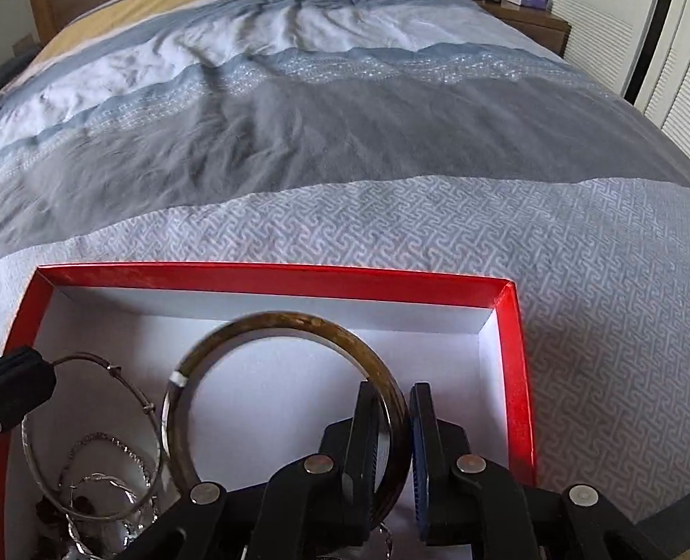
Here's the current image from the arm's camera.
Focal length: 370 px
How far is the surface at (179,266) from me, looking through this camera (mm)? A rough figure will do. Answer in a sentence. From the viewpoint of this photo, the surface at (179,266) is 115 mm away.
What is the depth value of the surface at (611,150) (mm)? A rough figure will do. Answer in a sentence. The surface at (611,150) appears at a camera distance of 205 mm.
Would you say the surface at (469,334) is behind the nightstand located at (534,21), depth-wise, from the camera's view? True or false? false
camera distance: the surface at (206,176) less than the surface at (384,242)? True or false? false
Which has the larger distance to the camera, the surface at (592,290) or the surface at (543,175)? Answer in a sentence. Out of the surface at (592,290) and the surface at (543,175), the one further from the camera is the surface at (543,175).
